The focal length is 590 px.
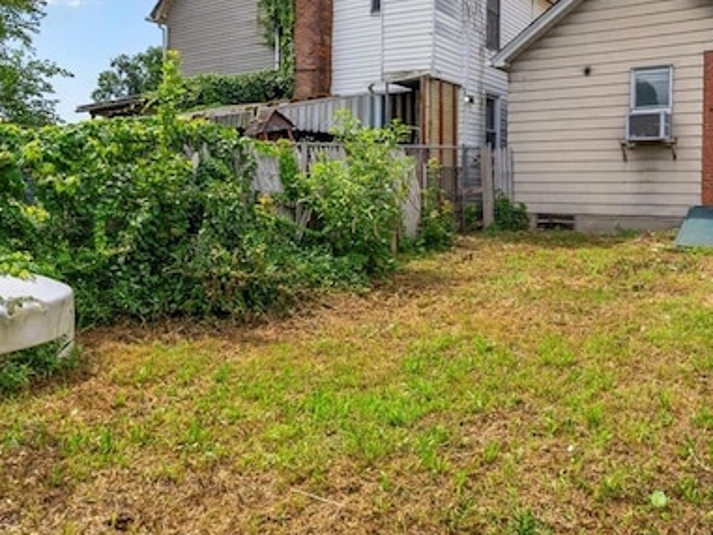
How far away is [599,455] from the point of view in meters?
2.81

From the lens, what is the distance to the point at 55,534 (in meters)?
2.55

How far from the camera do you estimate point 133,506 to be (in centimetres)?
272

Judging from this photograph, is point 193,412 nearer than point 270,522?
No

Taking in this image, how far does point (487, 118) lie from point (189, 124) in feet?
35.4

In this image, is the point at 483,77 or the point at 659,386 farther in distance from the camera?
the point at 483,77

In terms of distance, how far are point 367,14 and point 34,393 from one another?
12.5 metres

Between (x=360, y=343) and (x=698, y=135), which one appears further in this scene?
(x=698, y=135)

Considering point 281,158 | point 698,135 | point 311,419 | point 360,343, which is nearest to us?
point 311,419

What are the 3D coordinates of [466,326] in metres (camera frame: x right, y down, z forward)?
(0.97, 0.50, 5.11)

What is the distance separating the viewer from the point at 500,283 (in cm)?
672

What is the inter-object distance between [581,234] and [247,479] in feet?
29.2

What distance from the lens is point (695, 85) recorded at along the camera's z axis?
9.18 m

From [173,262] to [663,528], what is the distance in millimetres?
4682

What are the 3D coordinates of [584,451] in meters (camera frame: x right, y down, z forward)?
(1.12, 0.89, 2.85)

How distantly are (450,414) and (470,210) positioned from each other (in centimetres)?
852

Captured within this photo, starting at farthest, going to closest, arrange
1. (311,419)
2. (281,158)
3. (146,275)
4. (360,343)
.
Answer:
1. (281,158)
2. (146,275)
3. (360,343)
4. (311,419)

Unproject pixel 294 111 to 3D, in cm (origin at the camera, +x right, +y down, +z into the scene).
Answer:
(-133, -350, 1307)

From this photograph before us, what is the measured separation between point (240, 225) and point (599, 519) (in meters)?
4.51

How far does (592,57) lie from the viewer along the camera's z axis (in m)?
10.2

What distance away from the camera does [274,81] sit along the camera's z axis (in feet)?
52.4

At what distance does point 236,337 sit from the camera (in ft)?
16.9

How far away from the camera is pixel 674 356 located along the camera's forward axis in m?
4.03
